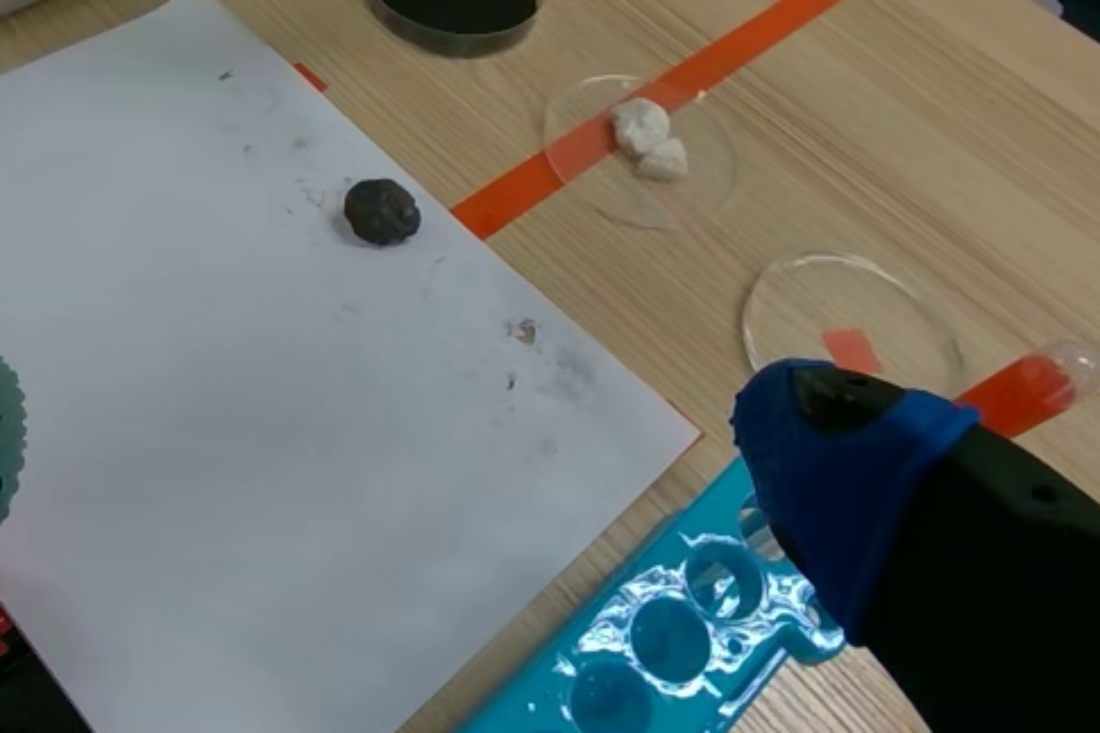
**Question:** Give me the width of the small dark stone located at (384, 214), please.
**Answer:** 2.6 cm

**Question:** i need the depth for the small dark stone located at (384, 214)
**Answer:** 34.4 cm

